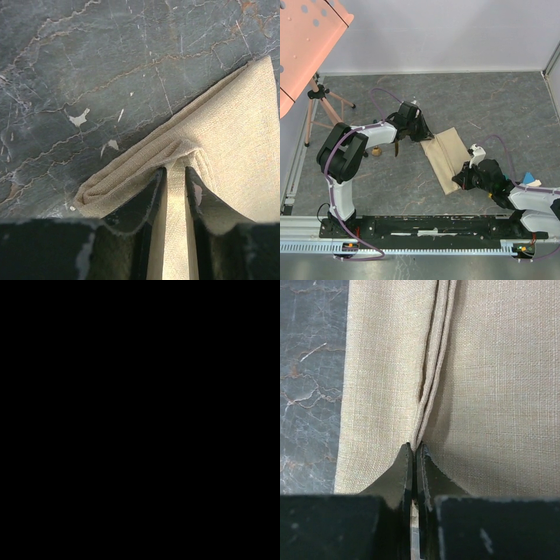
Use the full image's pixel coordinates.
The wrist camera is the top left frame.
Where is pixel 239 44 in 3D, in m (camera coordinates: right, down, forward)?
(0.071, -0.069, 0.172)

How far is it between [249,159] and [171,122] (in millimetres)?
91

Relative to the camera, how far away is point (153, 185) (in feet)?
0.36

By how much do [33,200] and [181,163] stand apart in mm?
84

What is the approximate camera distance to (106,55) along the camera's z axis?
0.426 ft

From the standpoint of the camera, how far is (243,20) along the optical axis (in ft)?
0.54

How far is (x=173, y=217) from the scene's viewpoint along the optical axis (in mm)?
176

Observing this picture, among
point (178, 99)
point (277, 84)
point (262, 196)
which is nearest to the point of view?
point (178, 99)

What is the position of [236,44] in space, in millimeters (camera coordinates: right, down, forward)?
(68, -68, 170)

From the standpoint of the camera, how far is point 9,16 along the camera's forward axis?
0.11 m

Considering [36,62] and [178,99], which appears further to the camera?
[178,99]

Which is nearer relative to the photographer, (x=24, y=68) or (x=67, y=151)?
(x=24, y=68)

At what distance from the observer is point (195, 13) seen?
5.75 inches

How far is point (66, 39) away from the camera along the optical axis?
11.9 cm

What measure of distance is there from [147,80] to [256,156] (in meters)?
0.13

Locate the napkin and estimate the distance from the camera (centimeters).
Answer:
(241,128), 18.6 centimeters

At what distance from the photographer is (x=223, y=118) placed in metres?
0.17

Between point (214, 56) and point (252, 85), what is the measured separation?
0.130ft
